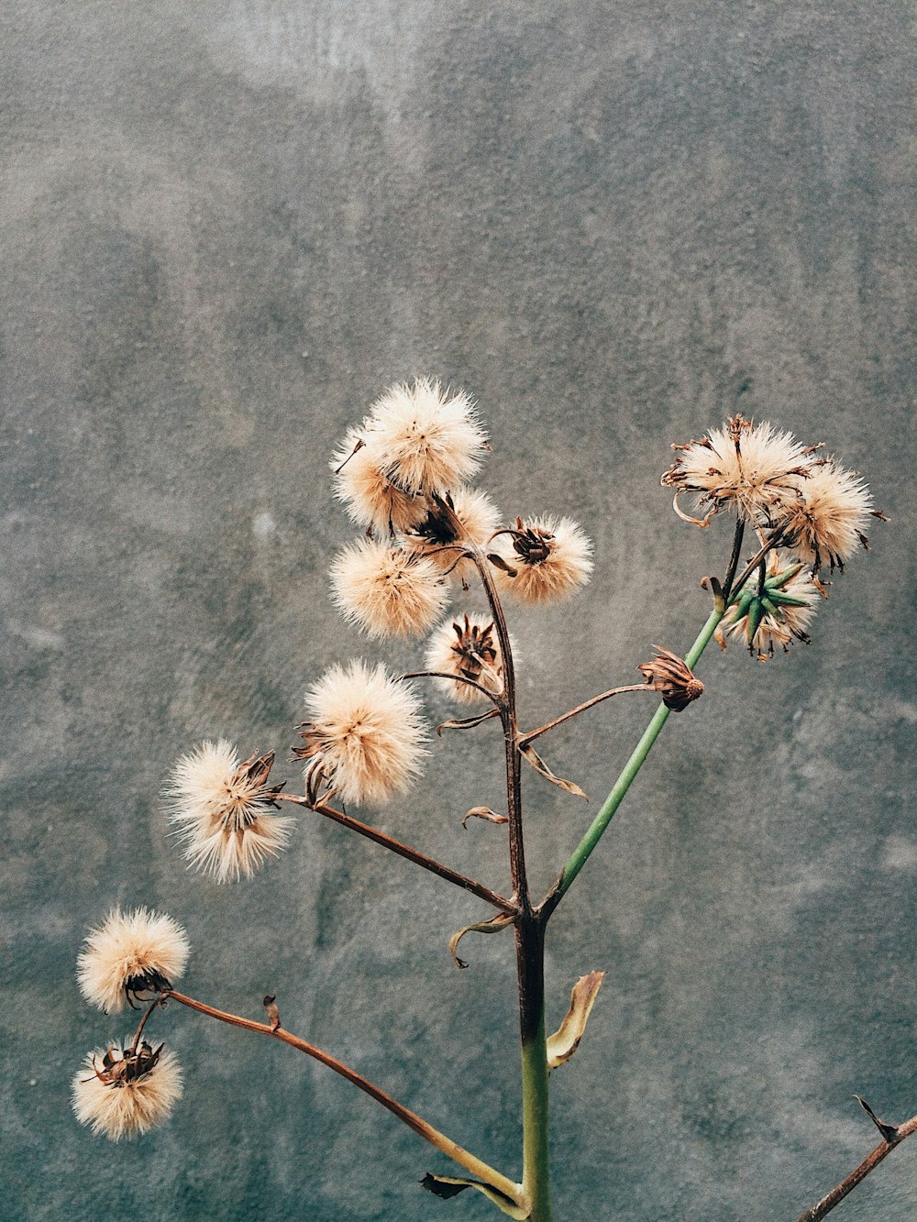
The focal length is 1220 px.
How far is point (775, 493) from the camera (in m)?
0.186
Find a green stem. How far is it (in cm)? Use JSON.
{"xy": [624, 780], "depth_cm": 18.9}
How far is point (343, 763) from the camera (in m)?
0.176
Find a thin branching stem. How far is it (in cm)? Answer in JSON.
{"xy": [366, 1089], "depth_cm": 18.0}
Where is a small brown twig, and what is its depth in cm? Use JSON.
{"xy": [403, 852], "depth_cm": 17.3}
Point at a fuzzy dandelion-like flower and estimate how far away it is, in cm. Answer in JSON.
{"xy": [362, 733], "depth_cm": 17.7}
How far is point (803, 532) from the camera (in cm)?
19.1
